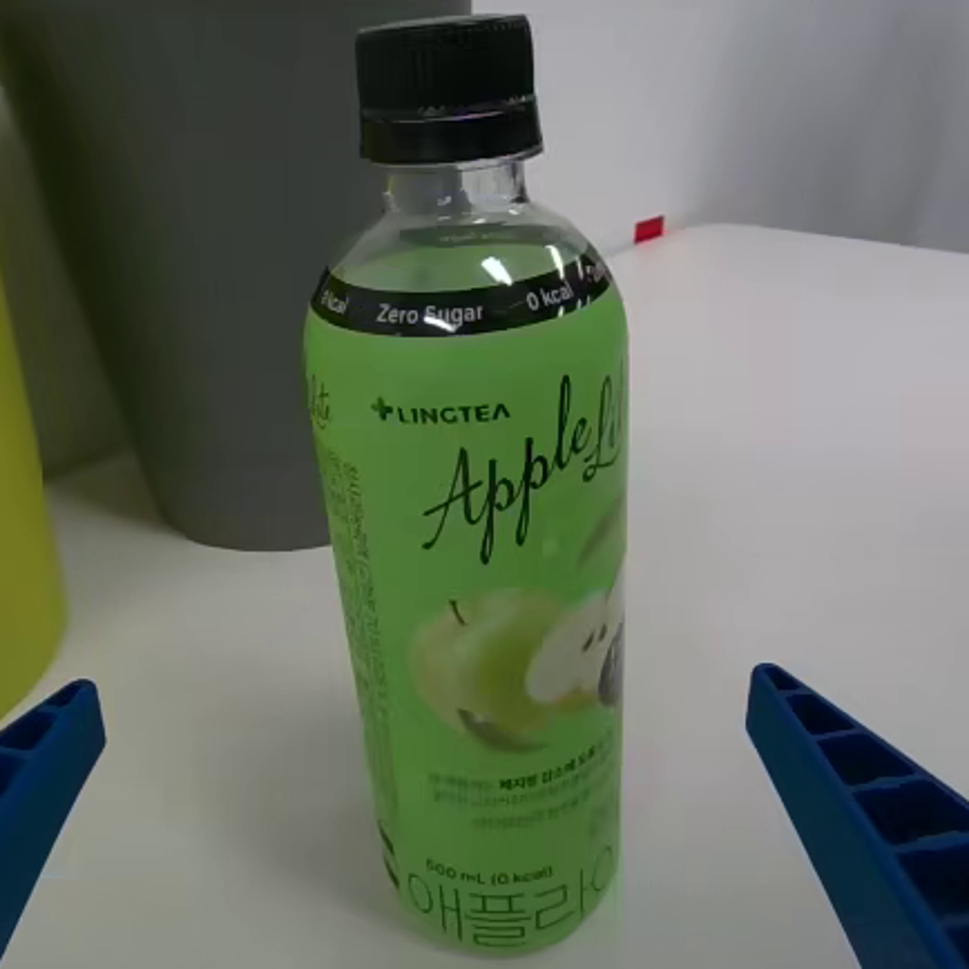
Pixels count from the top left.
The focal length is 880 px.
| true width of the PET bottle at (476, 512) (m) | 0.060 |
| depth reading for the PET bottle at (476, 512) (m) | 0.156 |
